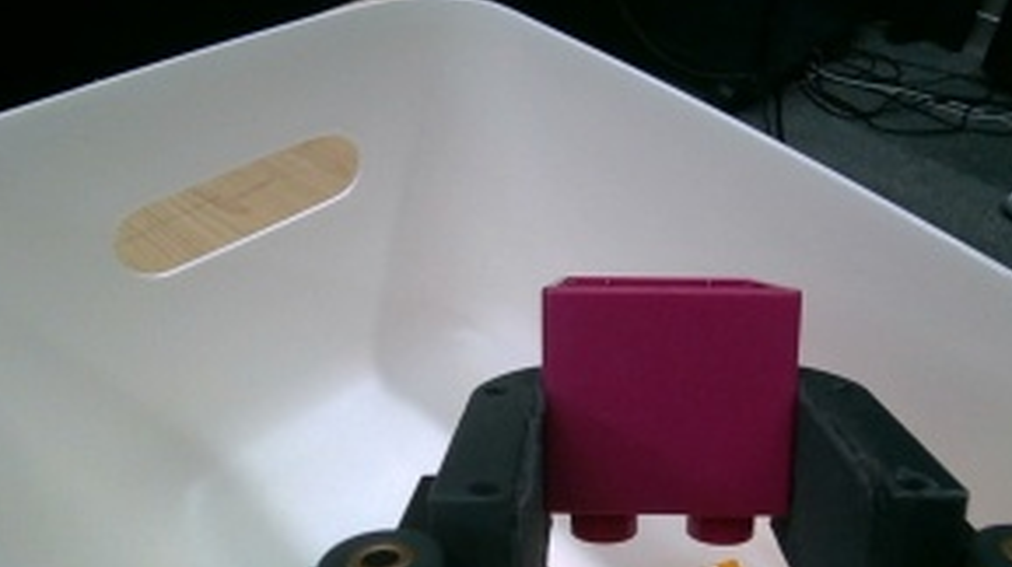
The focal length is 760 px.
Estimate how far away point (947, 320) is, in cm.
17.9
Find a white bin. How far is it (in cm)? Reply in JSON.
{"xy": [176, 425], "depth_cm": 27.0}
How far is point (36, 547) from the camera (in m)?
0.140
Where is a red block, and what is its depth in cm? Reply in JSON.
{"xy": [667, 348], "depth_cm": 9.3}
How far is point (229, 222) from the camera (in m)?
0.395
